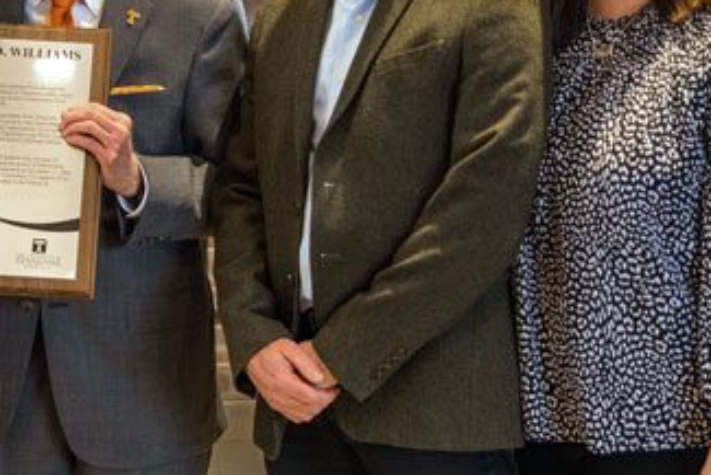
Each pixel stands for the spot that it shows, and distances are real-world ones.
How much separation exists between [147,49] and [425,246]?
51cm

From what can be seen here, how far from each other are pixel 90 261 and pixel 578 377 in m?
0.70

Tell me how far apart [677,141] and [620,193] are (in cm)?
10

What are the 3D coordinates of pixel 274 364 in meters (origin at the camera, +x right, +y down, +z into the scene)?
(-0.12, 0.18, 2.42)

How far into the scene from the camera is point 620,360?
2.34 m

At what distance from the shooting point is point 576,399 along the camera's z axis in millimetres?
2364

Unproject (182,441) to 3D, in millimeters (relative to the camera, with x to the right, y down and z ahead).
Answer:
(-264, 310, 2548)

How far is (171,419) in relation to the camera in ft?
8.31

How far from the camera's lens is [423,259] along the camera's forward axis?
7.69 ft

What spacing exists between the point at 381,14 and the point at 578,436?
2.16 ft

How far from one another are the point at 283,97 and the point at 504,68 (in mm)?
333

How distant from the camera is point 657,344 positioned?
235cm

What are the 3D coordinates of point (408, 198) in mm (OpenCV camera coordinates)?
(74, -57, 2411)

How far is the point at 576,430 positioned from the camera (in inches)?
93.7

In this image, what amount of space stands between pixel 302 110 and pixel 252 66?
0.15m

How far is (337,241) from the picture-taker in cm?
242

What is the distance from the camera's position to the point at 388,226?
2.41 metres

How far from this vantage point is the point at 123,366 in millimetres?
2489
